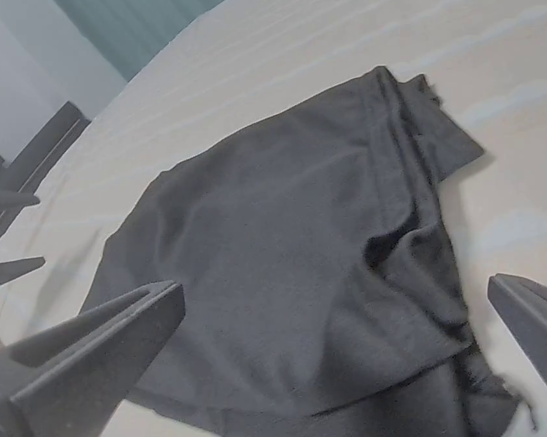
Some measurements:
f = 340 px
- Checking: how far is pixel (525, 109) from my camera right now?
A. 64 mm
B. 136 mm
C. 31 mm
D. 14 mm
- B
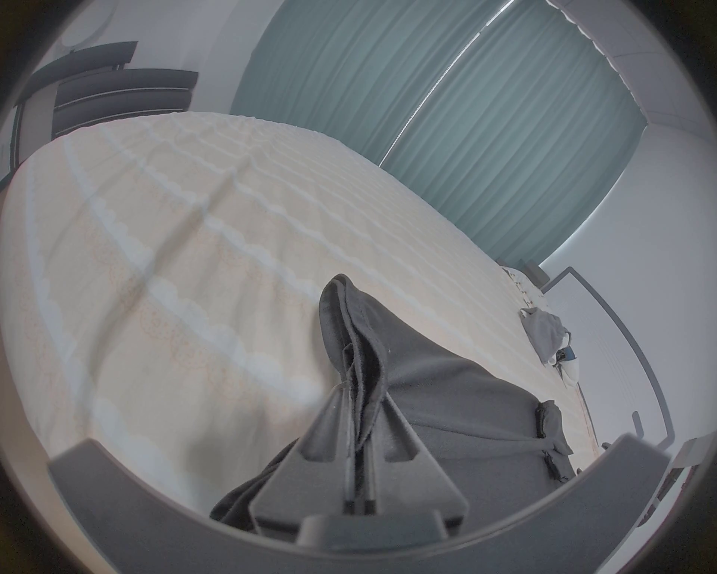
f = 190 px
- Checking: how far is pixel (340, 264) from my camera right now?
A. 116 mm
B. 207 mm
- B
